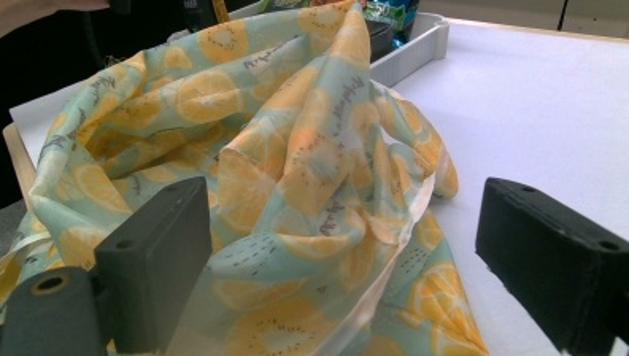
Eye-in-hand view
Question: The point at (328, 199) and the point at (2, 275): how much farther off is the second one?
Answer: 5.9 cm behind.

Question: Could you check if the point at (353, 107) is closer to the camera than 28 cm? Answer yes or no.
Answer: Yes

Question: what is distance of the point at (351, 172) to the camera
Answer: 14.1 cm or so.

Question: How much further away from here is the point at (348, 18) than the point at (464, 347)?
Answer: Depth difference is 5.1 cm.

